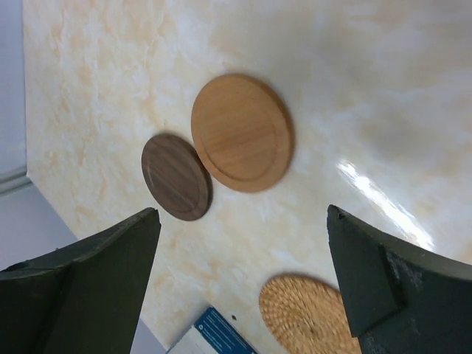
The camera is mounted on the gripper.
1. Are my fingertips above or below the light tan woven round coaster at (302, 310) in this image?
Above.
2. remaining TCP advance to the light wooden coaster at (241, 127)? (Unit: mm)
82 millimetres.
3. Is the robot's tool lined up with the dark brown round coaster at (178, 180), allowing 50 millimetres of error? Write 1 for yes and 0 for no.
0
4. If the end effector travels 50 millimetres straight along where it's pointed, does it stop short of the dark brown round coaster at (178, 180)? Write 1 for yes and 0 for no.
1
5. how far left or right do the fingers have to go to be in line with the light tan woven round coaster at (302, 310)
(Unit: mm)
54 millimetres right.
